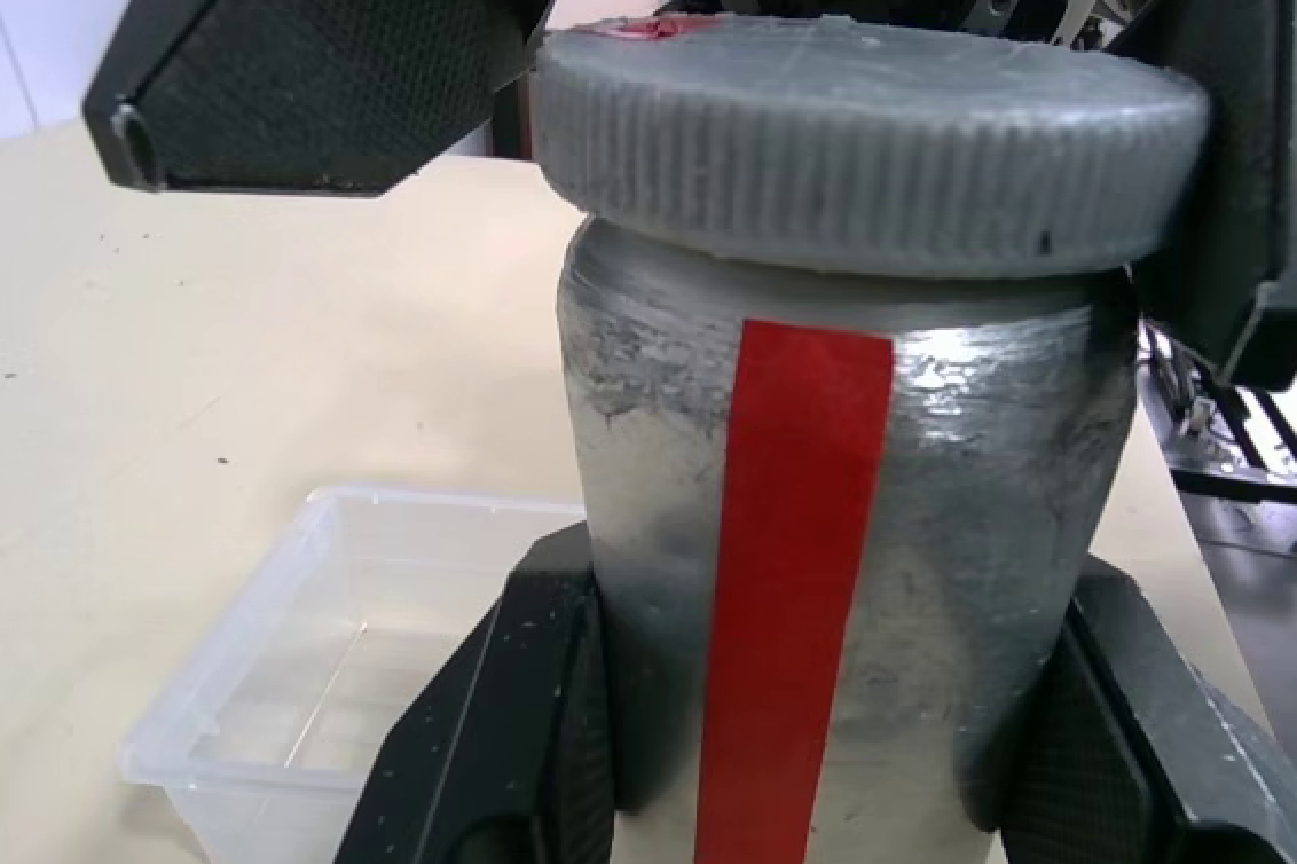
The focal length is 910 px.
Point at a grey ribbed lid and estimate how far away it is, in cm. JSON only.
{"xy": [832, 143], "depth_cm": 5.2}
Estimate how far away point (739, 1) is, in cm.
13.3
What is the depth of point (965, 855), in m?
0.083
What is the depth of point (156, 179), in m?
0.064
